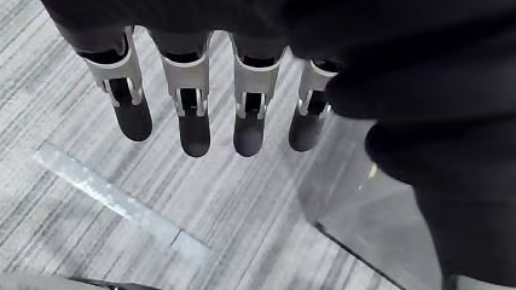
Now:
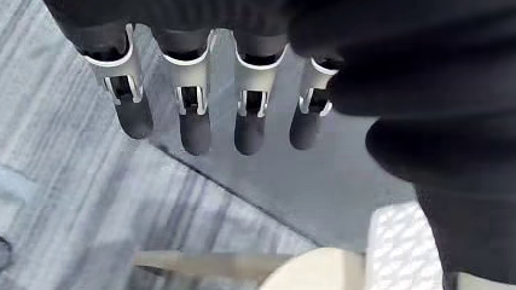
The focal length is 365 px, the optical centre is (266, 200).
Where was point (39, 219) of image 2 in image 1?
[210, 283]
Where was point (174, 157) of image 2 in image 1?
[328, 235]
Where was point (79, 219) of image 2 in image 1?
[240, 286]
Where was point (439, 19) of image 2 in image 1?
on the gripper
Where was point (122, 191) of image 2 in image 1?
[278, 263]
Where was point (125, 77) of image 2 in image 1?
on the gripper
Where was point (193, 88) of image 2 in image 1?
on the gripper
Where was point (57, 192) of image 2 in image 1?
[226, 260]
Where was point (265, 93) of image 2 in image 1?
on the gripper
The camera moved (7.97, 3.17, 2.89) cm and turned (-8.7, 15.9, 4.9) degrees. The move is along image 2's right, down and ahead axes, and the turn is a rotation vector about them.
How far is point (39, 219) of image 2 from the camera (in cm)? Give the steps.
Match in image 1: (210, 283)
Lens distortion: small
With the camera's turn undone = (210, 283) rotated by (8.7, -15.9, -4.9) degrees = (107, 240)
Shift in x = 107 − 39 = 68 px
Pixels from centre = 107 − 266 = -159 px
Depth = (focal length × move right − pixels from centre × move ahead) ÷ shift = (365 × 7.97 − (-159) × 2.89) ÷ 68 = (2909.05 − (-459.51)) ÷ 68 = 3368.56 ÷ 68 = 49.5 cm
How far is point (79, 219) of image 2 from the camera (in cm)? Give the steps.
Match in image 1: (240, 286)
Lens distortion: small
With the camera's turn undone = (240, 286) rotated by (8.7, -15.9, -4.9) degrees = (141, 238)
Shift in x = 141 − 79 = 62 px
Pixels from centre = 141 − 266 = -125 px
Depth = (focal length × move right − pixels from centre × move ahead) ÷ shift = (365 × 7.97 − (-125) × 2.89) ÷ 62 = (2909.05 − (-361.25)) ÷ 62 = 3270.3 ÷ 62 = 52.7 cm
